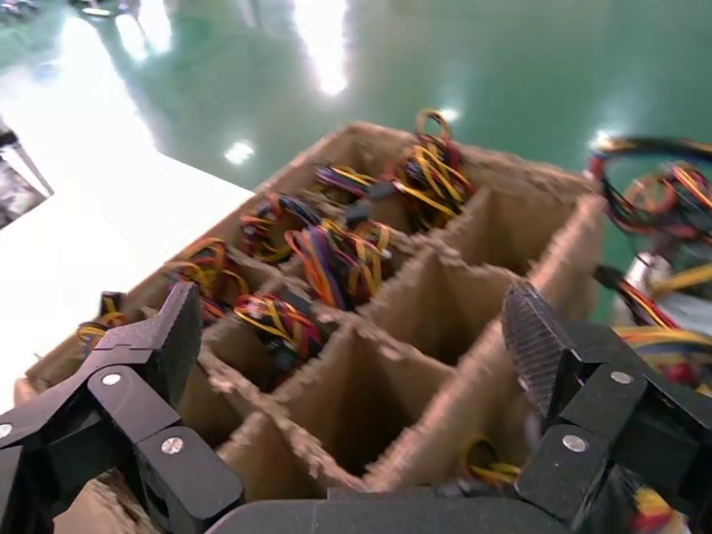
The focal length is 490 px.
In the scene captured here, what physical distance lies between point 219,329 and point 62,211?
813mm

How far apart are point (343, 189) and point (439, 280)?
12.8 cm

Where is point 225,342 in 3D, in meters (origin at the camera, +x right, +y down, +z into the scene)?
(-0.101, 0.058, 0.367)

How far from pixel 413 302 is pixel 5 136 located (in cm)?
132.1

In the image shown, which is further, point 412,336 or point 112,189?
point 112,189

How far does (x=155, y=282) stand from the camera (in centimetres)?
39.5

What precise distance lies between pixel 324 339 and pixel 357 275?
2.21 inches

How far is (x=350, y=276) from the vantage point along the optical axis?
0.381 metres

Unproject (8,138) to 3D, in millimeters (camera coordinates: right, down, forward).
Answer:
(-926, -343, 1216)

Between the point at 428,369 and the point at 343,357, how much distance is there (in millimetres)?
64

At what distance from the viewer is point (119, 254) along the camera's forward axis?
2.805 feet

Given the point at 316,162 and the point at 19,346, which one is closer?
the point at 316,162

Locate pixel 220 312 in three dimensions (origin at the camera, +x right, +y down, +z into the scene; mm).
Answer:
(-109, 36, 382)

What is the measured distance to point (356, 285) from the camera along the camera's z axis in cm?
38.0

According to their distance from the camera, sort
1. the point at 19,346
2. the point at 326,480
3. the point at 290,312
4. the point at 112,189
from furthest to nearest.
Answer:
the point at 112,189, the point at 19,346, the point at 290,312, the point at 326,480

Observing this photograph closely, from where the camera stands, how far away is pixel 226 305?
425mm

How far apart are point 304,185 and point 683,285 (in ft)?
1.037

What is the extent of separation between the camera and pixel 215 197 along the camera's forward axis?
0.937 meters

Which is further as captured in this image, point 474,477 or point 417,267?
point 417,267

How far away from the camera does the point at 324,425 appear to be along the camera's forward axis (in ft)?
1.192

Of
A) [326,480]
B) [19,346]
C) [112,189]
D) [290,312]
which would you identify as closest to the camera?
[326,480]

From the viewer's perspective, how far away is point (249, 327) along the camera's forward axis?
0.377 metres

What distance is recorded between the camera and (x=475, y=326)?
420 mm
